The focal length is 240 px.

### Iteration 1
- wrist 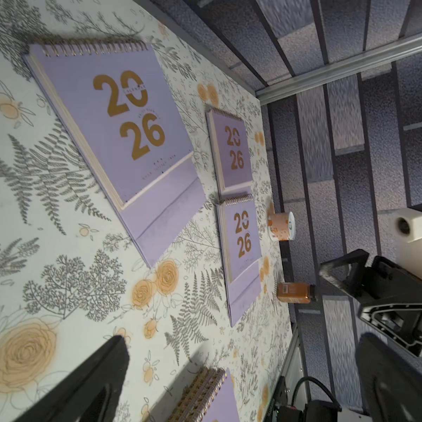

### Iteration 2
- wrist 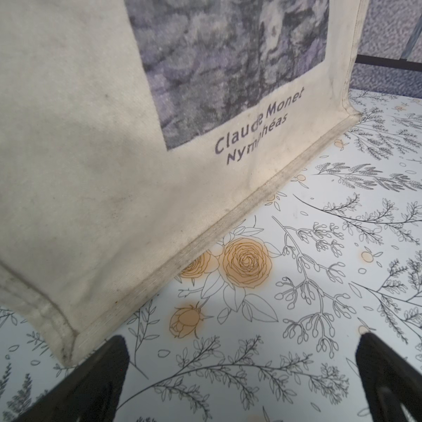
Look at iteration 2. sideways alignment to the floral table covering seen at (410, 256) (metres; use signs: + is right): +0.137
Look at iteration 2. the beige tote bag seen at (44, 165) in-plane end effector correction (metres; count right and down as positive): (-0.074, -0.062)
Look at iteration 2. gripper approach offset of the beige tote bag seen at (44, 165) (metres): 0.025
